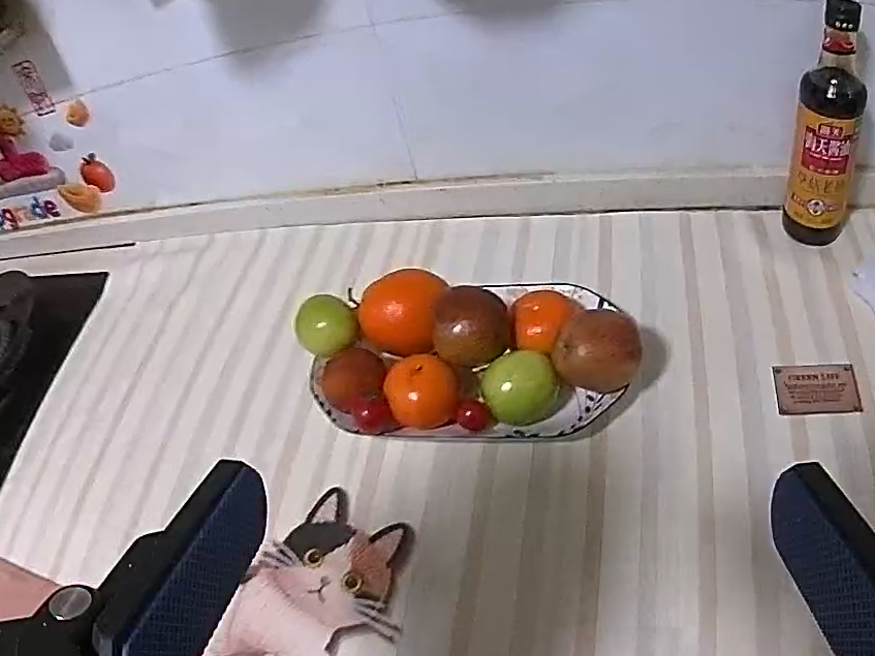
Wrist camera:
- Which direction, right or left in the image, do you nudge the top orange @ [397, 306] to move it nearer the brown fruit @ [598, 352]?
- Right.
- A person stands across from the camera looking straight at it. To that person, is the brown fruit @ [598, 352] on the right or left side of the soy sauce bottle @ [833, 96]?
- Right.
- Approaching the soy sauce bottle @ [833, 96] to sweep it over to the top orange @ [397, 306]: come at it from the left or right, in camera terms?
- Right.
